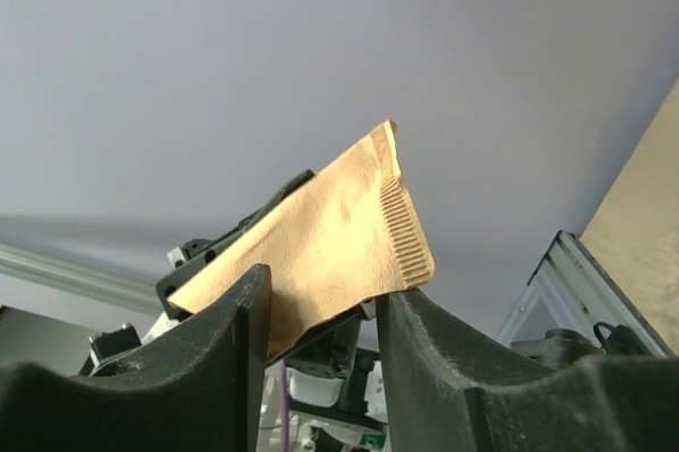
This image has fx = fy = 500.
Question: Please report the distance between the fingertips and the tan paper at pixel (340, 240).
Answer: About 1.3 cm.

